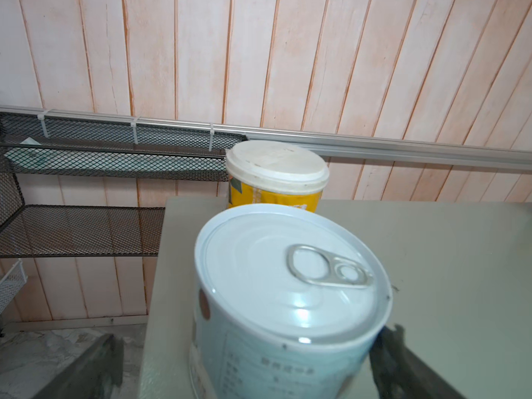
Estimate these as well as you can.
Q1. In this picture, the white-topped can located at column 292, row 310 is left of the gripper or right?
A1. My answer: right.

